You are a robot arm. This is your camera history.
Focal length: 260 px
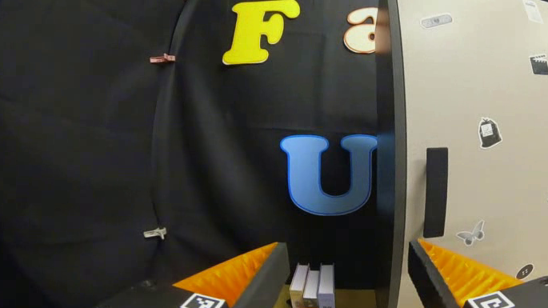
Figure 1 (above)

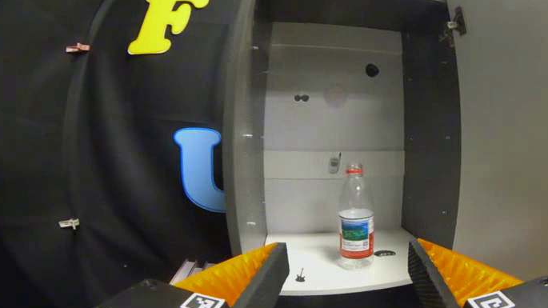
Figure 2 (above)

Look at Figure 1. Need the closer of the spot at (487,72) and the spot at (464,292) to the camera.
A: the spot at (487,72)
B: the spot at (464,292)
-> B
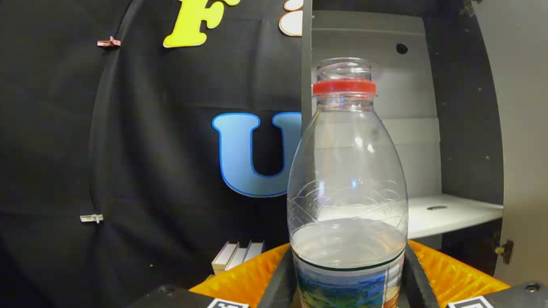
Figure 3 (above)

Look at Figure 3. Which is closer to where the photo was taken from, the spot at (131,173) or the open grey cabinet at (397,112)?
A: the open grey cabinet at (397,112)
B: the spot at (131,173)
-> A
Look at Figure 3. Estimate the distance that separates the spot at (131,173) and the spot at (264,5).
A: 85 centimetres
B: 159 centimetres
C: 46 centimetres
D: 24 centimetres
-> A
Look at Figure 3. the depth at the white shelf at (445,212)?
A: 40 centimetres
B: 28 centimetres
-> A
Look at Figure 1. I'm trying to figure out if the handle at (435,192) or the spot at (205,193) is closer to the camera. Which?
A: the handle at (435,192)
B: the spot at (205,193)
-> A
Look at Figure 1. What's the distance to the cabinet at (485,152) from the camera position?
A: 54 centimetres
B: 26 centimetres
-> B
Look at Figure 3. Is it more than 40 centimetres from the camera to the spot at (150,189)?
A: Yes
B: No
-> A
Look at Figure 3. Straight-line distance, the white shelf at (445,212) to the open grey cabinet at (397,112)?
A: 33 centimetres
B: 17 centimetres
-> A
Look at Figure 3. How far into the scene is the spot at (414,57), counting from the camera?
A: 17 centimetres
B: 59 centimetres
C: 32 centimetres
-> B
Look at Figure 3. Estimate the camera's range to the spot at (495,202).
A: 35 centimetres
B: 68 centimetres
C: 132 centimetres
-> A
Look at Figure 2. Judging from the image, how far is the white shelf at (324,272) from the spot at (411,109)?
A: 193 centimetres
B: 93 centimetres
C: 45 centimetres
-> C
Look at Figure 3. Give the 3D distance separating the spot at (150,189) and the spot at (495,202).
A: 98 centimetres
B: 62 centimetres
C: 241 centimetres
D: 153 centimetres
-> A
